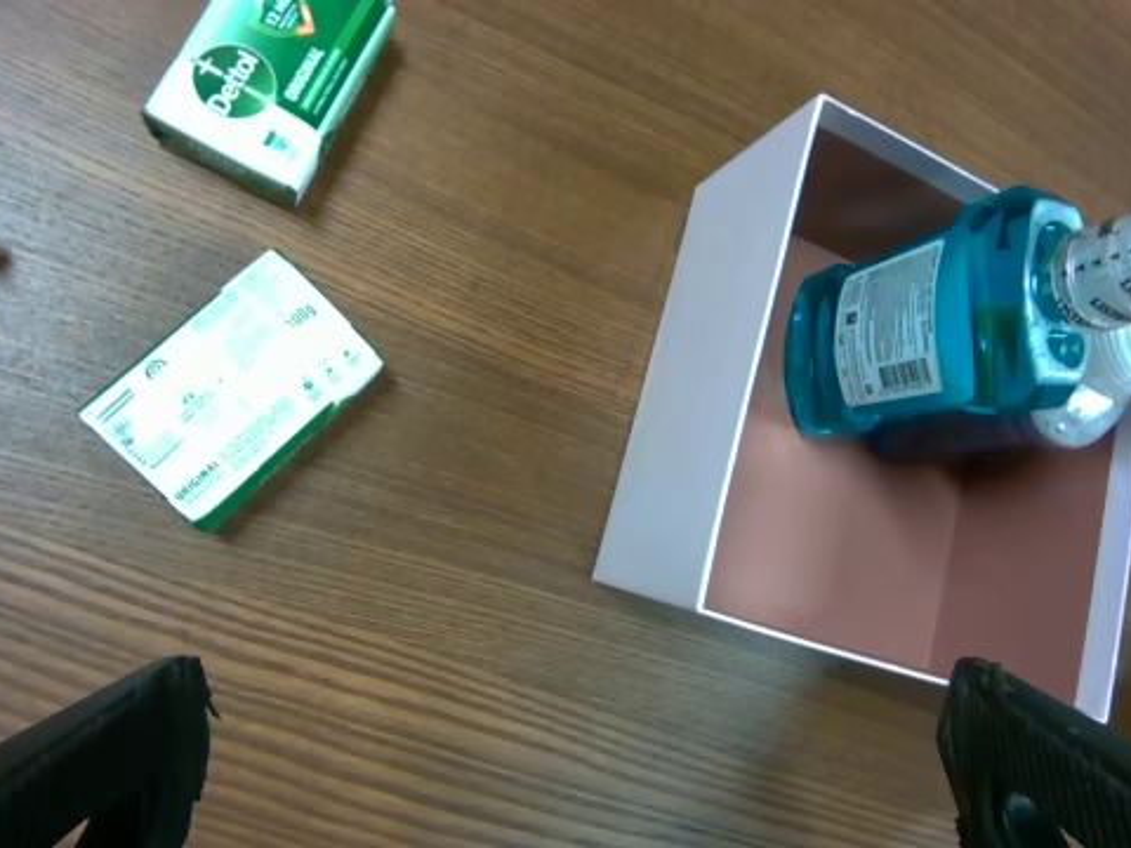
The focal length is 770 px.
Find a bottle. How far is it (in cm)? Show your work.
Location: (936, 330)
Edges: (960, 215), (1045, 406)
Span in pixels = sqrt((1045 - 960)^2 + (406 - 215)^2) = 209 px
Real span ≈ 7.3 cm
Distance = focal length * real span / span in pixels = 770 * 7.3 / 209 = 26.9 cm
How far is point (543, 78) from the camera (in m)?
0.338
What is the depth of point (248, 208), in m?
0.291
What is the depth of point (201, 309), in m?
0.259
